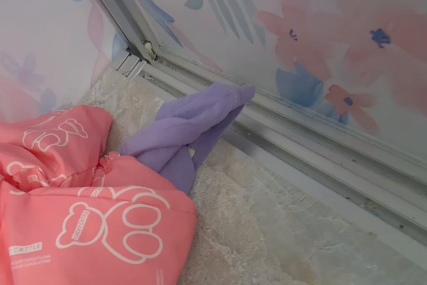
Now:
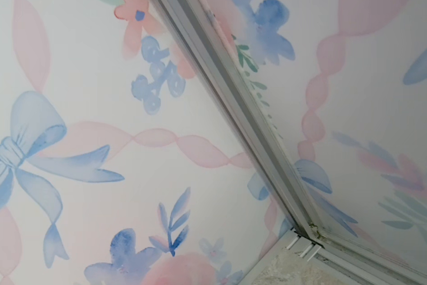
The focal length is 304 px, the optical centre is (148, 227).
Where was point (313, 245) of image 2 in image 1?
[139, 62]
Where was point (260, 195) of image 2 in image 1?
out of view
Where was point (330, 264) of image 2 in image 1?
[153, 80]
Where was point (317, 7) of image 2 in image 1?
out of view
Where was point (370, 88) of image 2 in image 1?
out of view
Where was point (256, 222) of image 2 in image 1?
[78, 35]
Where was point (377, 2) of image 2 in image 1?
out of view
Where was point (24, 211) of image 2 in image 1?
out of view
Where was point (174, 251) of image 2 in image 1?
out of view
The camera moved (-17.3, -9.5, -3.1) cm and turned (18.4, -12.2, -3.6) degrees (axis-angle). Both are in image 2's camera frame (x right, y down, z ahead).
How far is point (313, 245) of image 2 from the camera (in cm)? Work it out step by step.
Same point in image 1: (139, 62)
Lens distortion: small, but non-square pixels can throw off triangulation
Estimated depth ≈ 49.4 cm
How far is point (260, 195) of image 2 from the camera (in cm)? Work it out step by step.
Same point in image 1: out of view, so can't triangulate
Estimated depth ≈ 50.0 cm
